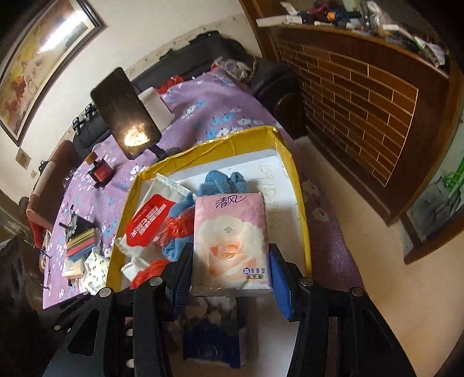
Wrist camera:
Question: In terms of the image's left and right, which way does the wooden cabinet at (362, 96) go to reach the box at (226, 145)?
Answer: left

Question: is the blue tissue pack at (215, 342) down or up from the wooden cabinet at (362, 96) in the frame
Answer: down

Question: Moving the wooden cabinet at (362, 96) horizontally to reach the pink rose-print tissue pack at (230, 241): right or left?
Answer: left

Question: With the wooden cabinet at (362, 96) as the goal, is the required motion of the blue tissue pack at (215, 342) to the left or to the right in the image?
Answer: right

